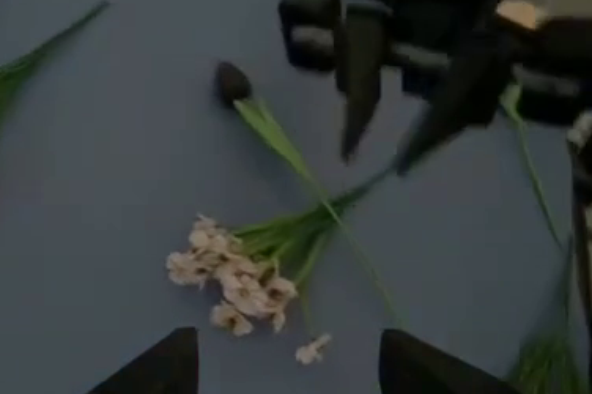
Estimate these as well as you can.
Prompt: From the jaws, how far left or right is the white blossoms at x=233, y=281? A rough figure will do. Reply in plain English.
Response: It comes to 2 cm to the left.

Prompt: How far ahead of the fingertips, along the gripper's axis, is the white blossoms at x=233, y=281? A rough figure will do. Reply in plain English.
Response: It's 28 cm.

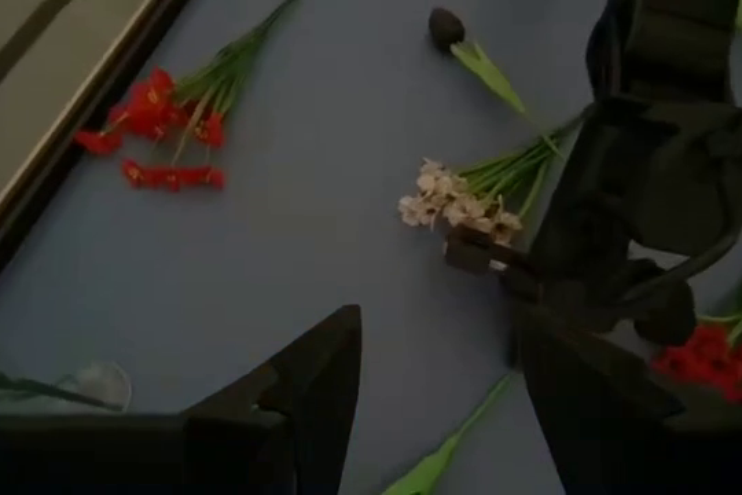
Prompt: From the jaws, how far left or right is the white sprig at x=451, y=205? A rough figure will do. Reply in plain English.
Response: It comes to 3 cm to the right.

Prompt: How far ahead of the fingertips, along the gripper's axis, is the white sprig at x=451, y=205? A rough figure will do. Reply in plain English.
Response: It's 27 cm.

